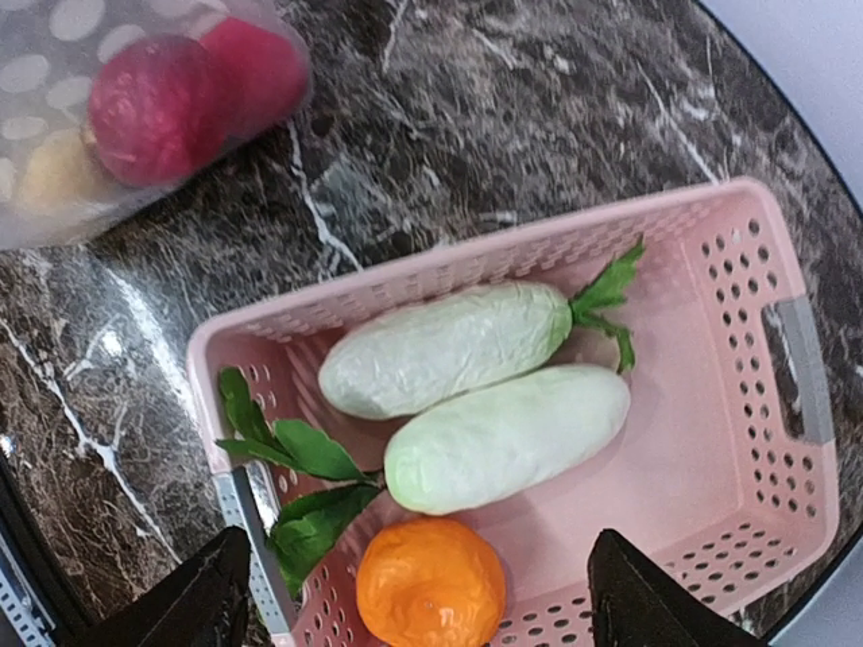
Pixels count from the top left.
Operator: If the white radish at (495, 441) slides right in the image, does the sideways gap between it and the red ball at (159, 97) get smaller?
Robot: No.
Operator: To move the red ball away from the middle of the image, do I slide it left or right?
Robot: Left.
Operator: Suppose the gripper picks items starting from the bottom of the frame and working up. Which of the red ball or the white radish does it pick second?
Robot: The red ball.
